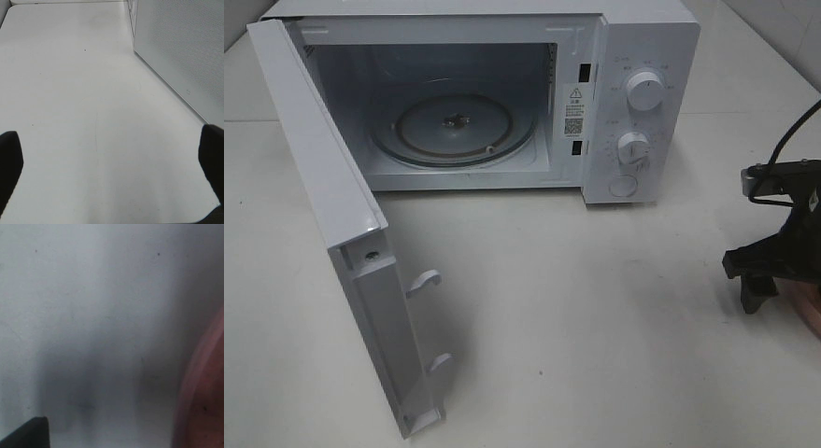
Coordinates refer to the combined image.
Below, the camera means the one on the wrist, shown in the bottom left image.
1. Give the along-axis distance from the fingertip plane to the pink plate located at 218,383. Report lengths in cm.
1.3cm
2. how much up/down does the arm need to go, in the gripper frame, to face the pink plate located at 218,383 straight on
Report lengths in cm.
Up 1.7cm
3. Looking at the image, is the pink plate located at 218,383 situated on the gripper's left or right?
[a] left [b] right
[b] right
